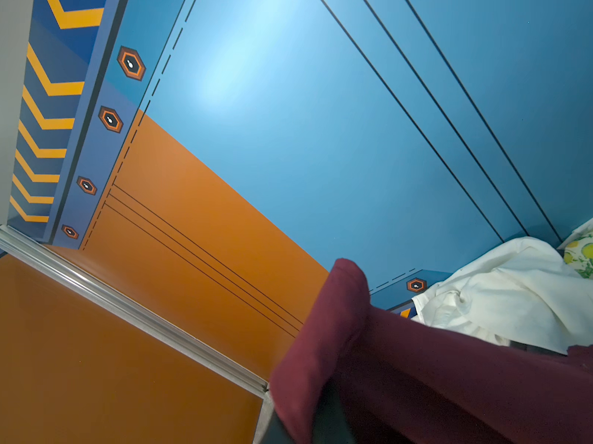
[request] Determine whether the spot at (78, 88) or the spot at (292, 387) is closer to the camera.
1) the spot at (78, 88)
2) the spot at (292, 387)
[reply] 2
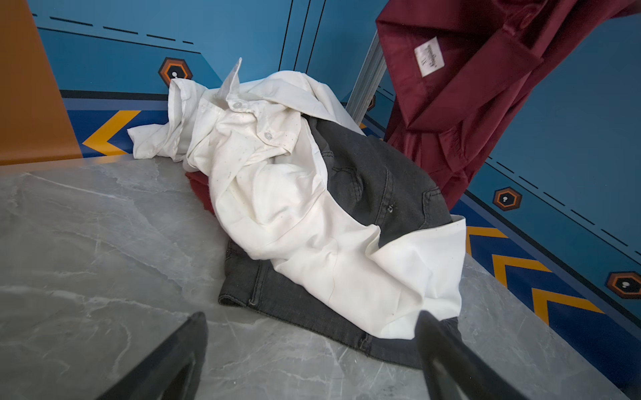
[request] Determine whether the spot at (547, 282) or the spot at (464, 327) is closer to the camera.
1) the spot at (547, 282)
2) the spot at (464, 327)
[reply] 2
